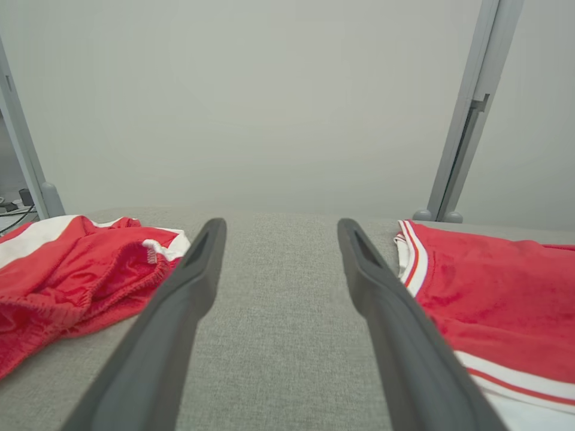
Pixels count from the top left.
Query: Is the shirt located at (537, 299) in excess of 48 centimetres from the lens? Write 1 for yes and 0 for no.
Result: 0
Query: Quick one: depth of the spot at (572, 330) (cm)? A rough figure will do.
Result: ~21 centimetres.
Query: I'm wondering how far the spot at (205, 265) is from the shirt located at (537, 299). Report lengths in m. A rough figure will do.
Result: ~0.26 metres.
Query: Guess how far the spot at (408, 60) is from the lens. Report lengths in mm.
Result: ~533 millimetres.
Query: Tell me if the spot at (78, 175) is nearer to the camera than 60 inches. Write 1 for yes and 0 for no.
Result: 1
